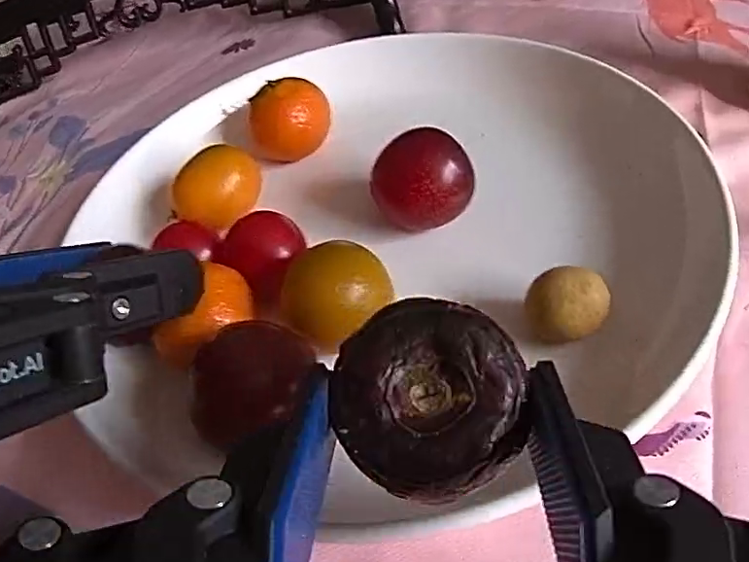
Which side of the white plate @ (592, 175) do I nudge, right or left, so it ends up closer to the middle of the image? right
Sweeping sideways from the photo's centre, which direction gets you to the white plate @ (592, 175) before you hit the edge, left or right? right
